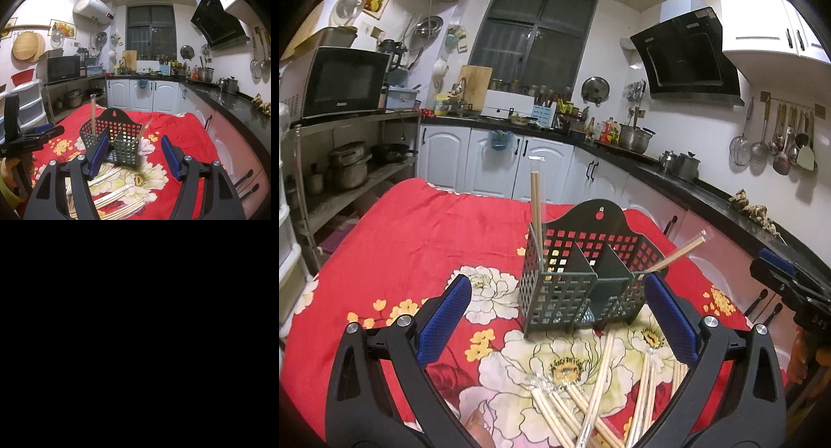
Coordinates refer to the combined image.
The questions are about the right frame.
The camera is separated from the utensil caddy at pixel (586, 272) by 21.1 cm.
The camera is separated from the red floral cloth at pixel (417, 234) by 33.5 cm.
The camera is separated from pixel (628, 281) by 23.2 cm.
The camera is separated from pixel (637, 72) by 171.0 cm.
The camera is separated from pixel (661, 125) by 141.5 cm.
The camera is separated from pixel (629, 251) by 31.0 cm.
